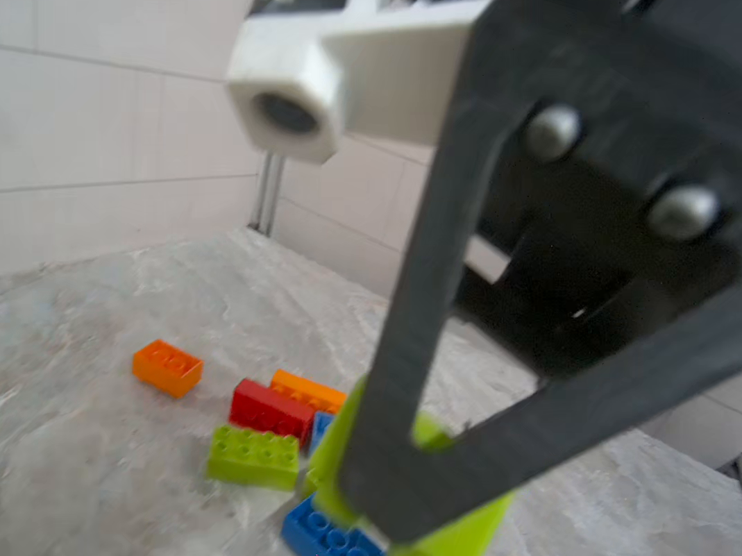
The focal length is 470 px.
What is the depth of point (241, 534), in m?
0.29
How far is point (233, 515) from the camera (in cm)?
29.7
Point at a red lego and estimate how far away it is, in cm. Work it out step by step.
Position in the image: (267, 411)
Endpoints: (232, 398), (312, 426)
Size in pixels = √((312 - 232)² + (426 - 398)²) = 85 px
True size ≈ 6.4 cm
Distance = focal length × true size / size in pixels = 470 × 6.4 / 85 = 35.4 cm
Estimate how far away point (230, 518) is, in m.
0.30
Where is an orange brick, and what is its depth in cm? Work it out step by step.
Position in the image: (160, 365)
Endpoints: (136, 352), (196, 382)
Size in pixels = √((196 - 136)² + (382 - 352)²) = 67 px
True size ≈ 5.3 cm
Distance = focal length × true size / size in pixels = 470 × 5.3 / 67 = 37.2 cm
